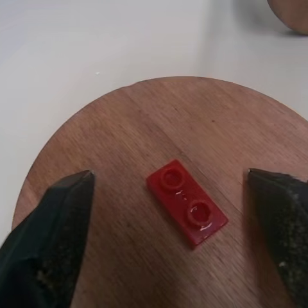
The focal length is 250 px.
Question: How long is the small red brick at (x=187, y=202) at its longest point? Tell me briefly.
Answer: Estimated 1.3 inches.

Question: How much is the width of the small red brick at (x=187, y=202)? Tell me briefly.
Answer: Around 0.7 inches, I'd say.

